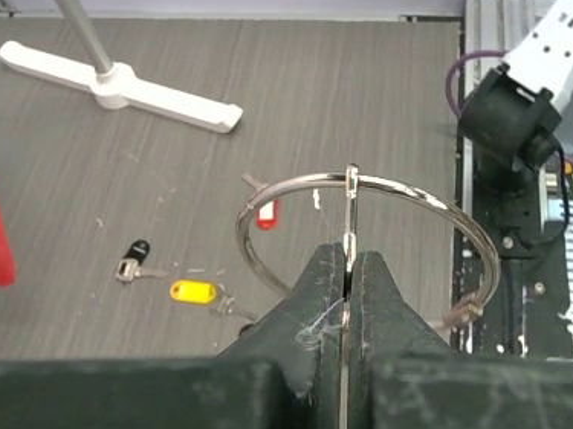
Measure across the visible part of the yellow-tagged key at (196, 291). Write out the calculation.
Real size ≈ 4.9 cm
Opposite edges: (170, 291), (216, 291)
Size in the image = 216 − 170 = 46 px
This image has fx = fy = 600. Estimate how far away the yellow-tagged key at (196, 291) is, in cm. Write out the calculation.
Depth = focal length × real size / size in the image = 600 × 4.9 / 46 = 63.9 cm
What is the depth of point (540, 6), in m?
0.790
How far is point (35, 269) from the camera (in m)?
0.648
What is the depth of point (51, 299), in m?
0.628
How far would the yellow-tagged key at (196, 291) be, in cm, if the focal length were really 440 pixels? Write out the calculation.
Depth = focal length × real size / size in the image = 440 × 4.9 / 46 = 46.9 cm
